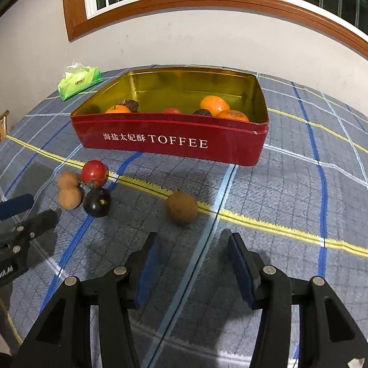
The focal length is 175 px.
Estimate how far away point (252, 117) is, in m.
0.232
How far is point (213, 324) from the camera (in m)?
0.093
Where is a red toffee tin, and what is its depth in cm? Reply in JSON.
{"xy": [166, 140], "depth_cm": 16.7}
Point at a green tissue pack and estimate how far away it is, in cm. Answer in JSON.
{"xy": [79, 81], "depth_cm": 33.6}
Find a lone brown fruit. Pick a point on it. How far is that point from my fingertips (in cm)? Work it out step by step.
Where the fingertips would meet: at (195, 239), depth ≈ 12.9 cm
Lone brown fruit: at (181, 208), depth ≈ 12.5 cm
Ahead = object depth − fingertip depth = 12.5 − 12.9 = -0.4 cm
Right of the fingertips ≈ -1.0 cm
Down from the fingertips ≈ -2.5 cm
Distance = √(ahead² + right² + down²) = √((-0.4)² + (-1.0)² + (-2.5)²) = 2.7 cm
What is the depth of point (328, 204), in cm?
14.3
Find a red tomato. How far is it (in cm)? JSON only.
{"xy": [94, 173], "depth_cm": 14.4}
